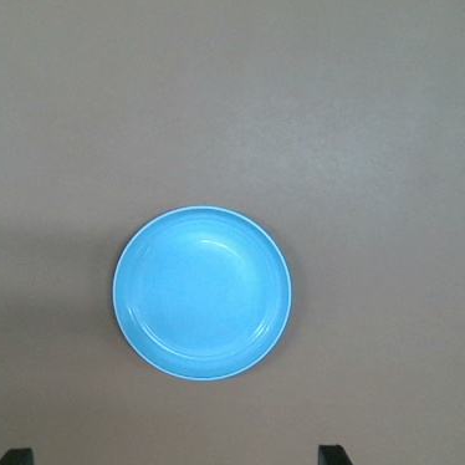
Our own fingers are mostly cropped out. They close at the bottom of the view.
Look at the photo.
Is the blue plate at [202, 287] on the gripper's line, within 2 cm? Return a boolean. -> true
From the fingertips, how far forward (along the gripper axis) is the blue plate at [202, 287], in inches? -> approximately 15.3 in
